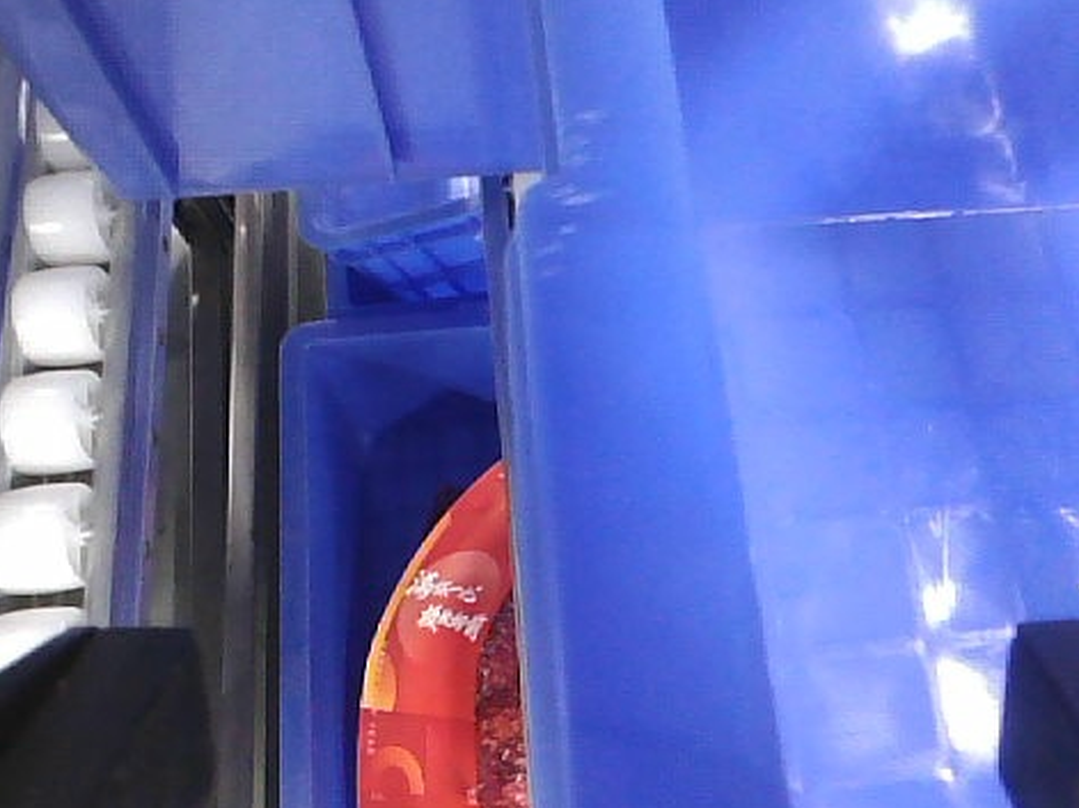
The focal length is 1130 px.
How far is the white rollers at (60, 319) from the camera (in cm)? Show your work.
Real span ≈ 3.1 cm
Opposite edges: (60, 268), (60, 367)
Apparent span = 367 − 268 = 99 px
Depth = focal length × real span / apparent span = 1130 × 3.1 / 99 = 35.4 cm
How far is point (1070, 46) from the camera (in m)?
0.271
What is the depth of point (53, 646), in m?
0.104
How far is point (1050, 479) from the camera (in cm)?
30.2
